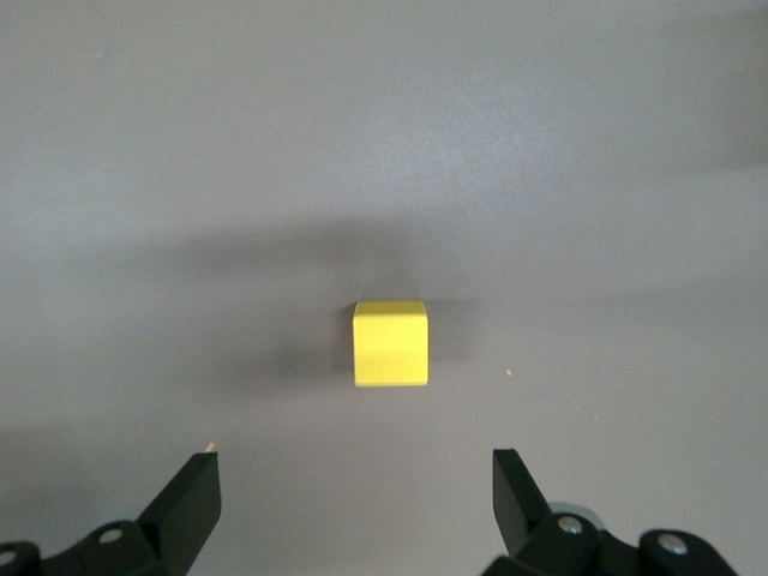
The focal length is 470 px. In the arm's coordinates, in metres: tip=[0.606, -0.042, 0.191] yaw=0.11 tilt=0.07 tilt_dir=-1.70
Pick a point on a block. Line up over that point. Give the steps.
Block: at (389, 343)
Going straight down, the gripper lands at: (372, 339)
Offset right in the image ≈ 0.012 m
Offset up in the image ≈ -0.003 m
Image right, in the arm's axes = (cos(yaw), sin(yaw)) = (cos(0.11), sin(0.11)) = (0.994, 0.110)
Image up, in the arm's axes = (-sin(yaw), cos(yaw)) = (-0.110, 0.994)
Move = offset right × image right + offset up × image up = 0.012 × (0.994, 0.110) + (-0.003) × (-0.110, 0.994) = (0.012, -0.002) m
Target = tip + move = (0.606, -0.042) + (0.012, -0.002) = (0.618, -0.044) m
Distance to move = √(0.012² + (-0.002)²) = 0.012 m
Lined up to begin with (within 0.02 m)? 0.012 < 0.02, so yes
